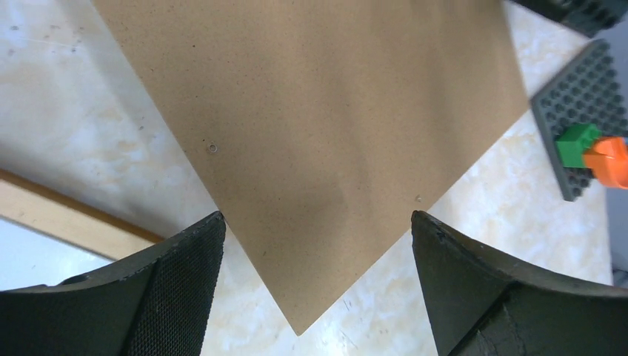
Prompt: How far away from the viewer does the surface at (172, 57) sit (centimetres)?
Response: around 17.7 centimetres

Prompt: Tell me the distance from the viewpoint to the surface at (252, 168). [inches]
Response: around 7.8 inches

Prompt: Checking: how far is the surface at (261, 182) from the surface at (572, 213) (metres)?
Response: around 0.367 metres

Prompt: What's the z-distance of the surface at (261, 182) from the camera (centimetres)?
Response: around 20.1 centimetres

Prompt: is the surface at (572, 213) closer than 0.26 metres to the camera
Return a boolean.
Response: false

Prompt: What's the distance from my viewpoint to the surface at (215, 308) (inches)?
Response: around 8.3 inches

